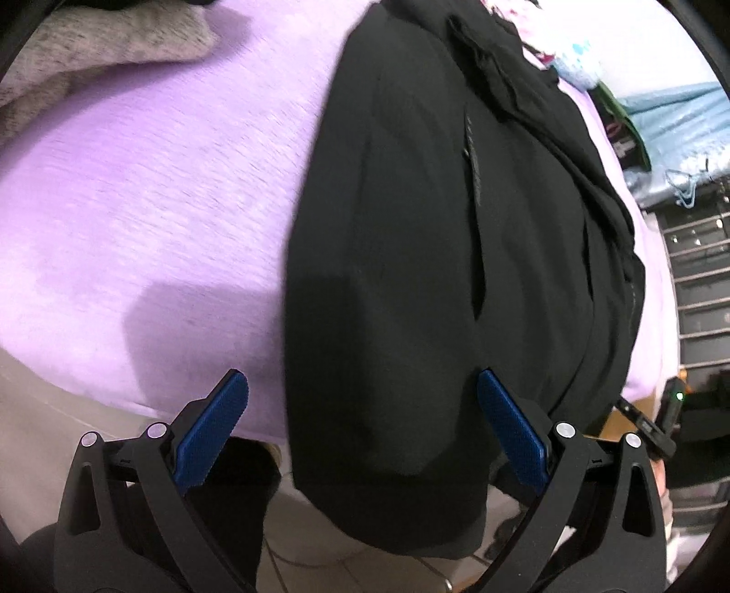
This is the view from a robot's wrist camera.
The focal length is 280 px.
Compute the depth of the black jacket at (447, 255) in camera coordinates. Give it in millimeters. 123
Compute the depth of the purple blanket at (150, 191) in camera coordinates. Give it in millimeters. 78
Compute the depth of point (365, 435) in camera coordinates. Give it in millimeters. 100
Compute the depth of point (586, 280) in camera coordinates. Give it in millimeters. 198
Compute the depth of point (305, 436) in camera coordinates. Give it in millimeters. 103
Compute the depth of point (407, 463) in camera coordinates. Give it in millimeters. 102
